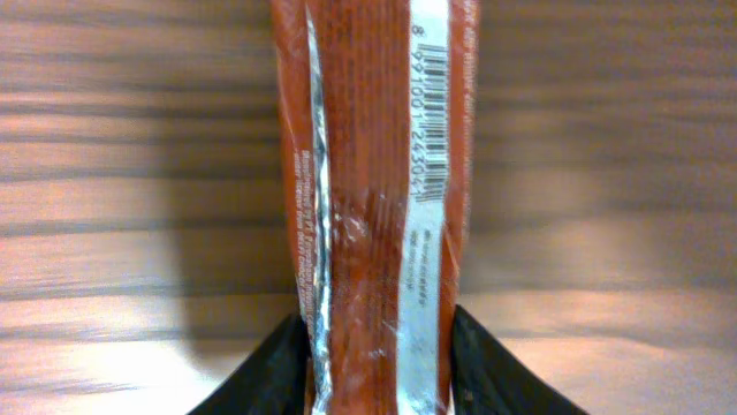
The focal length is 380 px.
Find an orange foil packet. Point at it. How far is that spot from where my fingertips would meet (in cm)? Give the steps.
Where the fingertips would meet: pixel (364, 343), depth ≈ 9.5 cm
Orange foil packet: pixel (377, 55), depth ≈ 7.2 cm
Ahead = object depth - fingertip depth = 7.2 - 9.5 = -2.3 cm
Right of the fingertips ≈ 0.2 cm
Down from the fingertips ≈ -6.4 cm
Total distance = sqrt(ahead^2 + right^2 + down^2) = sqrt((-2.3)^2 + 0.2^2 + (-6.4)^2) = 6.8 cm
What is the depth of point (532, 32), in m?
0.10
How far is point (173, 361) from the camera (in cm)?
9.5
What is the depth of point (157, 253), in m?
0.09
